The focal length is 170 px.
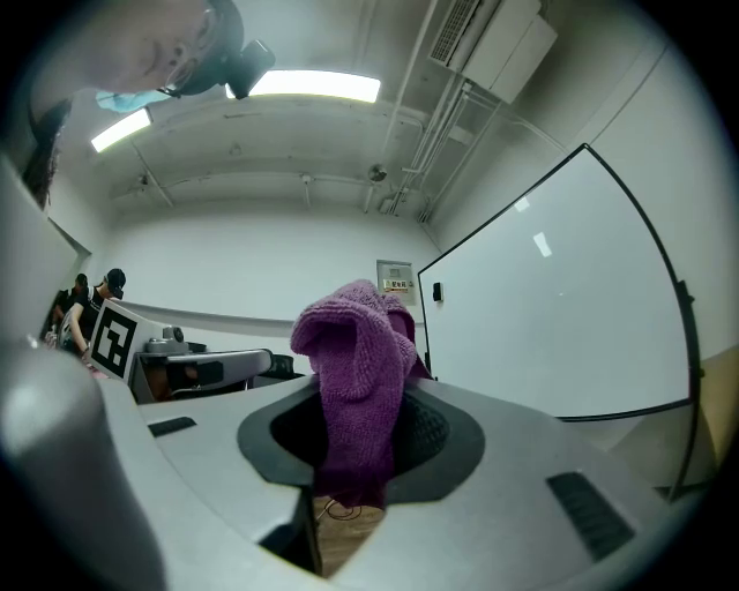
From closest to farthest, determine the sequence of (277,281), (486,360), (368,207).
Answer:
(486,360) < (277,281) < (368,207)

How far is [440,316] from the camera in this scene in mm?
995

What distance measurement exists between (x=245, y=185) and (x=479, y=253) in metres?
2.663

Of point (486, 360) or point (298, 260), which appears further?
point (298, 260)

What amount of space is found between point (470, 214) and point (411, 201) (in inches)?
32.80

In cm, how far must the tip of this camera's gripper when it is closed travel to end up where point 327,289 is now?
172.6

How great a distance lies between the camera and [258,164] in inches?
66.17

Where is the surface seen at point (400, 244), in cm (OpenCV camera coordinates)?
(47.4, -58.7, 218.6)

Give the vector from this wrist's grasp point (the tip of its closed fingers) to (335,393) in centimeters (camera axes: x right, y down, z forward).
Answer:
(-0.5, -1.0, -4.2)

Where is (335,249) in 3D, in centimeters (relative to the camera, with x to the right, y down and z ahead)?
(-32.8, -45.7, 197.1)

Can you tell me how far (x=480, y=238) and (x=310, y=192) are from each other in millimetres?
2086

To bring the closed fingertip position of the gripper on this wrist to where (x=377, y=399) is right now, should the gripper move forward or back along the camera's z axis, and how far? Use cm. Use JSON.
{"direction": "back", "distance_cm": 4.4}

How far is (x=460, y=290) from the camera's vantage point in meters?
0.878

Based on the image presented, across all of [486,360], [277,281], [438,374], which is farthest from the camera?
[277,281]

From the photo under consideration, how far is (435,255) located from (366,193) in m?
1.244

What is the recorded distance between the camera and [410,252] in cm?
216.8

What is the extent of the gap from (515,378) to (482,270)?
1.672 feet

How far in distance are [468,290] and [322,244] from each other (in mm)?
1627

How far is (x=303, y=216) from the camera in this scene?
81.17 inches

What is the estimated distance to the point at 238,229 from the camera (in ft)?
6.000

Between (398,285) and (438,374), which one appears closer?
(438,374)

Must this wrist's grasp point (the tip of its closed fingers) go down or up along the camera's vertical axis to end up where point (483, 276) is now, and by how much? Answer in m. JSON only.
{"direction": "up", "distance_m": 0.115}

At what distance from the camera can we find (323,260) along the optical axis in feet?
6.229

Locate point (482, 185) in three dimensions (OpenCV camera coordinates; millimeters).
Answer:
(1234, -1084, 1439)

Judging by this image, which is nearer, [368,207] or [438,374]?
[438,374]

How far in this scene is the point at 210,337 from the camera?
1.429 m

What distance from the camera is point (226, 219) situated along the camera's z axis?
1840mm
